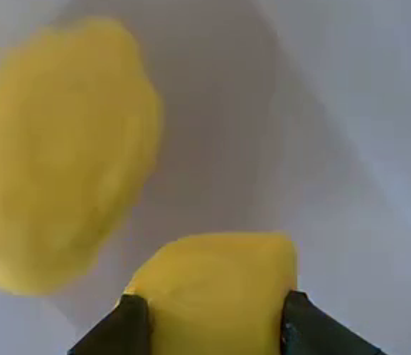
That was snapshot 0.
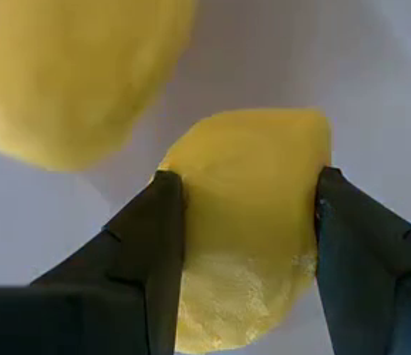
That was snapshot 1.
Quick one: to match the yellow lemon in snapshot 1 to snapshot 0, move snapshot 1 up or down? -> down
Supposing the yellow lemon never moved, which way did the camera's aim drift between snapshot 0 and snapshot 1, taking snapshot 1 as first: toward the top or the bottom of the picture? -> the top
